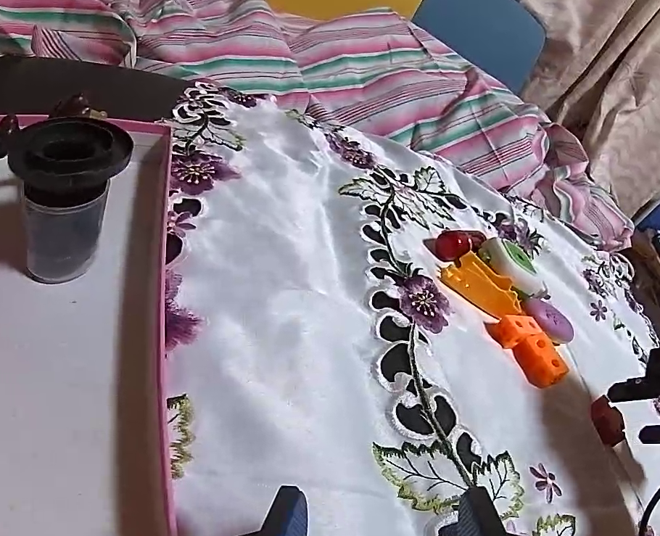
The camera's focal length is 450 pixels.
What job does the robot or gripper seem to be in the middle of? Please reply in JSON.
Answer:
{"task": "possibly picking up small objects from the table and sorting or moving them", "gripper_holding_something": "not visibly", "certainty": "low"}
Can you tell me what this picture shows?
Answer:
A gripper's view of a table with a white flower-embroidered cloth, a cluster of small colourful plastic objects, and a pink-edged white tray or box holding a clear cup with a black top, with striped fabric behind.
Kindly provide the distance between the black-lidded cup seen at (65, 207) and point (467, 244).
Answer:
The straight-line distance between the black-lidded cup seen at (65, 207) and point (467, 244) is 31.4 cm.
Need the camera-distance difference: point (194, 185) minus point (300, 306).
Answer:
Point (194, 185) is farther from the camera than point (300, 306) by 4.1 cm.
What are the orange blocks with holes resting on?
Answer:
They are resting on the white embroidered tablecloth, next to a purple oval object.
